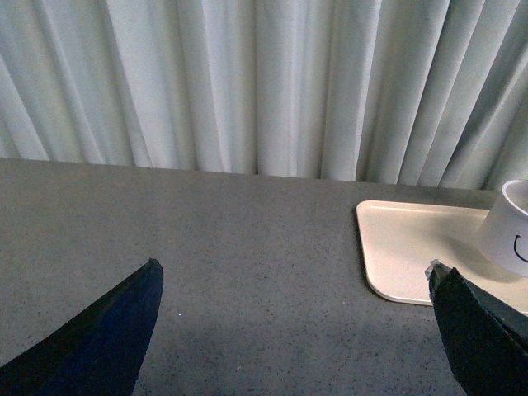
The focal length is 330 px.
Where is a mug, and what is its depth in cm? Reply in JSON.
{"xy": [503, 233], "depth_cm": 37.5}
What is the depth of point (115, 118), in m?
0.677
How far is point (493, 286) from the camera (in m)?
0.416
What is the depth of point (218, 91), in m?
0.606
